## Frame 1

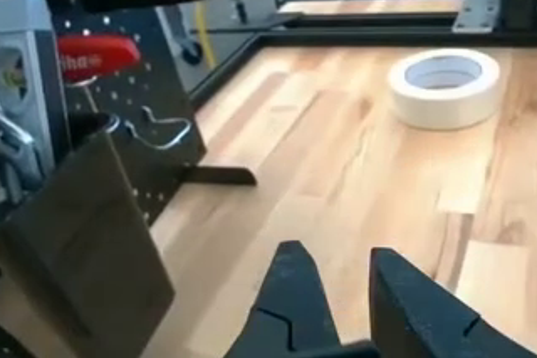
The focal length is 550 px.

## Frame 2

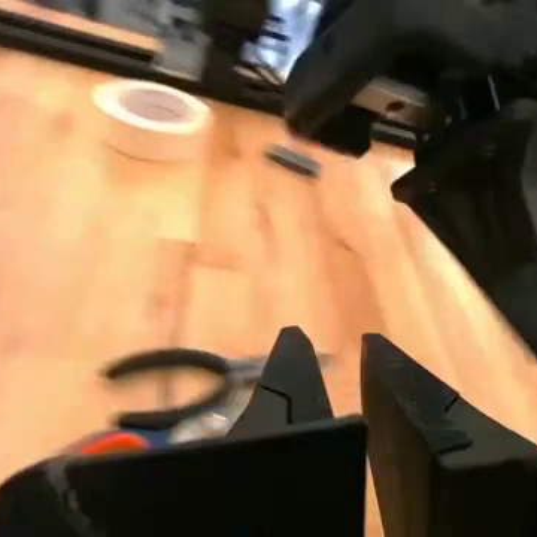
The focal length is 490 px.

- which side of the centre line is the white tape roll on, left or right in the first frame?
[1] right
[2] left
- 1
